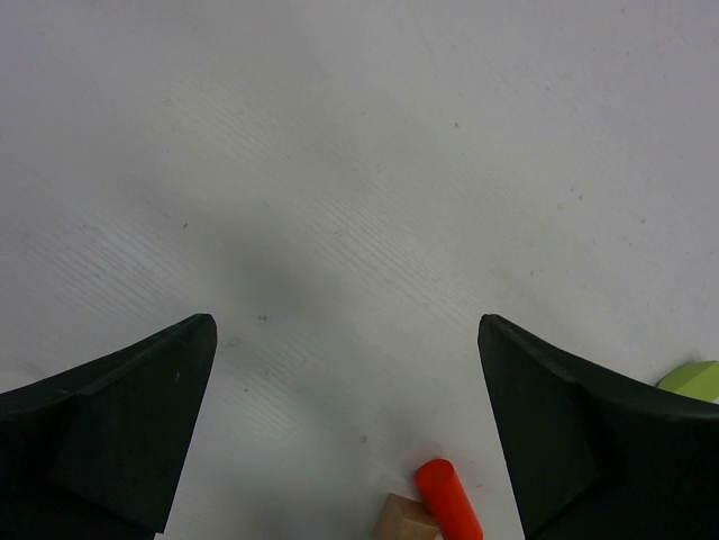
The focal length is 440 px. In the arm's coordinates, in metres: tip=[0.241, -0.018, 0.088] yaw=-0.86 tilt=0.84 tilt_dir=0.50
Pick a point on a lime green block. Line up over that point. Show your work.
Lime green block: pixel (691, 379)
Spot straight below the gripper: (309, 313)
Gap right in the image ~ 0.257 m
Gap up in the image ~ -0.048 m
Image right, in the arm's axes = (cos(yaw), sin(yaw)) = (cos(-0.86), sin(-0.86)) = (0.652, -0.758)
Image up, in the arm's axes = (-sin(yaw), cos(yaw)) = (0.758, 0.652)
Move = gap right * image right + gap up * image up = 0.257 * (0.652, -0.758) + (-0.048) * (0.758, 0.652) = (0.131, -0.226) m
New position = tip + move = (0.241, -0.018) + (0.131, -0.226) = (0.372, -0.244) m
Distance to move = sqrt(0.131**2 + (-0.226)**2) = 0.261 m
Lined up to begin with (within 0.02 m)? 0.261 >= 0.02, so no
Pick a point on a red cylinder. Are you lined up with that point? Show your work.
Red cylinder: pixel (447, 504)
Spot straight below the gripper: (309, 313)
Gap right in the image ~ 0.078 m
Gap up in the image ~ -0.110 m
Image right, in the arm's axes = (cos(yaw), sin(yaw)) = (cos(-0.86), sin(-0.86)) = (0.652, -0.758)
Image up, in the arm's axes = (-sin(yaw), cos(yaw)) = (0.758, 0.652)
Move = gap right * image right + gap up * image up = 0.078 * (0.652, -0.758) + (-0.110) * (0.758, 0.652) = (-0.033, -0.131) m
New position = tip + move = (0.241, -0.018) + (-0.033, -0.131) = (0.208, -0.149) m
Distance to move = sqrt((-0.033)**2 + (-0.131)**2) = 0.135 m
Lined up (within 0.02 m)? 0.135 >= 0.02, so no
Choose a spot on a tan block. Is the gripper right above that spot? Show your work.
Tan block: pixel (407, 520)
Spot straight below the gripper: (309, 313)
Gap right in the image ~ 0.052 m
Gap up in the image ~ -0.114 m
Image right, in the arm's axes = (cos(yaw), sin(yaw)) = (cos(-0.86), sin(-0.86)) = (0.652, -0.758)
Image up, in the arm's axes = (-sin(yaw), cos(yaw)) = (0.758, 0.652)
Move = gap right * image right + gap up * image up = 0.052 * (0.652, -0.758) + (-0.114) * (0.758, 0.652) = (-0.053, -0.114) m
New position = tip + move = (0.241, -0.018) + (-0.053, -0.114) = (0.188, -0.132) m
Distance to move = sqrt((-0.053)**2 + (-0.114)**2) = 0.126 m
Lined up (within 0.02 m)? 0.126 >= 0.02, so no
